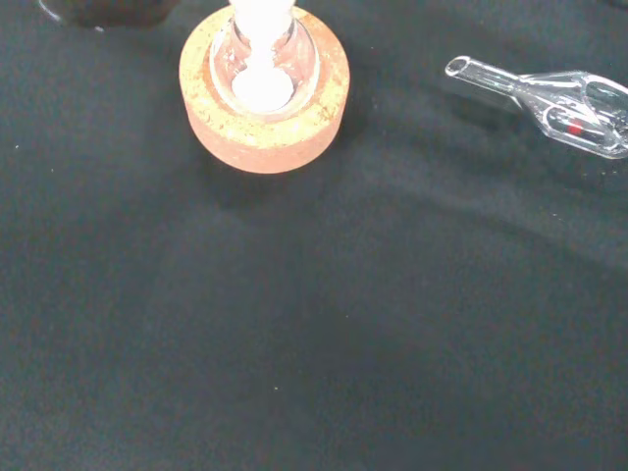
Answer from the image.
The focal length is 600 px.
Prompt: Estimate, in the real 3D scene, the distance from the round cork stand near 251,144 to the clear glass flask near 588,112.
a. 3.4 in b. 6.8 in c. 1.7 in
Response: b.

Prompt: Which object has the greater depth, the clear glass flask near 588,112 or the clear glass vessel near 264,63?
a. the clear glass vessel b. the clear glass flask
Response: b.

